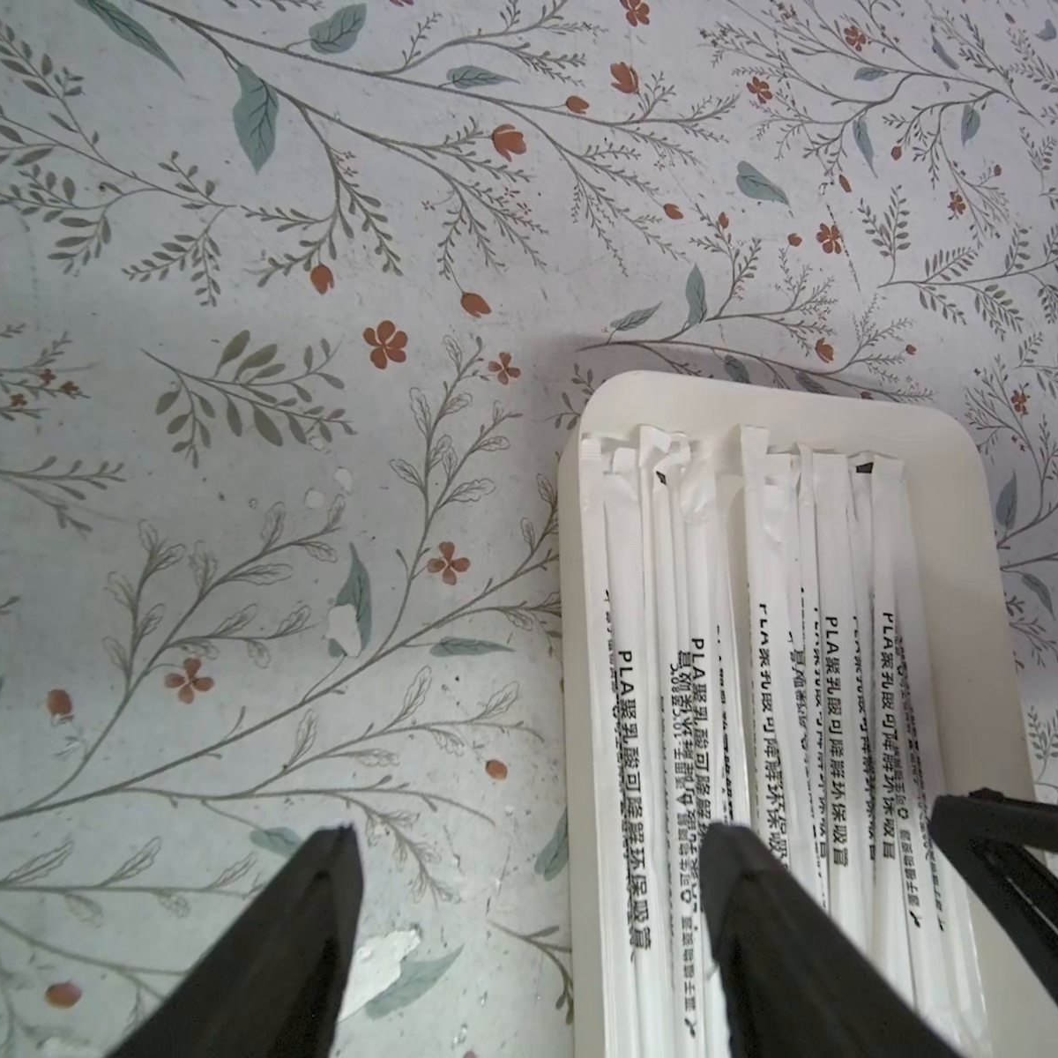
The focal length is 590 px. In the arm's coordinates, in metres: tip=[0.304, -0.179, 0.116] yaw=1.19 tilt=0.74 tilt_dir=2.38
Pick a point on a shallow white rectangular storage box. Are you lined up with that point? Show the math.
Shallow white rectangular storage box: pixel (696, 406)
Going straight down, the gripper lands at: (447, 754)
Error right in the picture ~ 0.081 m
Error up in the picture ~ 0.113 m
Picture right, in the arm's axes = (cos(yaw), sin(yaw)) = (cos(1.19), sin(1.19)) = (0.372, 0.928)
Picture up, in the arm's axes = (-sin(yaw), cos(yaw)) = (-0.928, 0.372)
Move = error right * picture right + error up * picture up = 0.081 * (0.372, 0.928) + 0.113 * (-0.928, 0.372) = (-0.075, 0.117) m
Target = tip + move = (0.304, -0.179) + (-0.075, 0.117) = (0.229, -0.062) m
Distance to move = sqrt((-0.075)**2 + 0.117**2) = 0.139 m
Lined up (within 0.02 m)? 0.139 >= 0.02, so no
